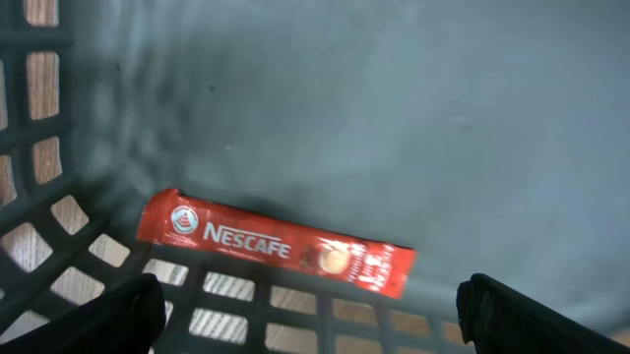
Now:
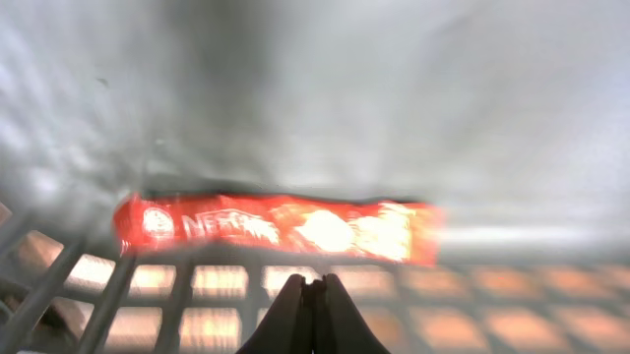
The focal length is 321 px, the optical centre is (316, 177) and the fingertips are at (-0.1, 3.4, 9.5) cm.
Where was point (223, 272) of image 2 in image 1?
[235, 283]
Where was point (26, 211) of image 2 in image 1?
[73, 177]
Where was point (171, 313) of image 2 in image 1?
[181, 310]
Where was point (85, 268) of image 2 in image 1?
[103, 249]
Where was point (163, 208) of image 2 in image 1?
[195, 210]
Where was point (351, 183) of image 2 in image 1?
[358, 224]
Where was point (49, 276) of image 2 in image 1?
[70, 246]
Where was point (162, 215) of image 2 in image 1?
[191, 217]
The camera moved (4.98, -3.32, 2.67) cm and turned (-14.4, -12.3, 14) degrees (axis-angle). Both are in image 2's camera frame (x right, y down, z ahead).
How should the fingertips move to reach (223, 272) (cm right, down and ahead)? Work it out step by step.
Same point in image 1: (235, 283)
Lens distortion: small
Corrected for the turn = (235, 283) rotated by (14.4, 12.3, -14) degrees = (324, 205)
Shift in x = 324 - 223 = 101 px
Pixels from centre = 324 - 316 = 8 px
Depth = (focal length * move right - pixels from centre * move ahead) / shift = (321 * 4.98 - 8 * 2.67) / 101 = (1598.58 - 21.36) / 101 = 1577.22 / 101 = 15.6 cm
Right of the camera = (x - centre x) * depth / focal length = (223 - 316) * 15.6 / 321 = -4.5 cm
Down from the camera = (y - centre y) * depth / focal length = (272 - 177) * 15.6 / 321 = 4.6 cm
Offset = (right, down, depth) - fingertips = (-4.5, 4.6, 15.6) - (-0.1, 3.4, 9.5) = (-4.4, 1.2, 6.1) cm
Between the fingers? no
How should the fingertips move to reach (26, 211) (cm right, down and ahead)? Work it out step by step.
Same point in image 1: (73, 177)
Lens distortion: small
Corrected for the turn = (73, 177) rotated by (14.4, 12.3, -14) degrees = (162, 146)
Shift in x = 162 - 26 = 136 px
Pixels from centre = 162 - 316 = -154 px
Depth = (focal length * move right - pixels from centre * move ahead) / shift = (321 * 4.98 - (-154) * 2.67) / 136 = (1598.58 - (-411.18)) / 136 = 2009.76 / 136 = 14.8 cm
Right of the camera ≈ -13.6 cm
Down from the camera ≈ 1.6 cm
Offset = (right, down, depth) - fingertips = (-13.6, 1.6, 14.8) - (-0.1, 3.4, 9.5) = (-13.5, -1.8, 5.3) cm
Between the fingers? no
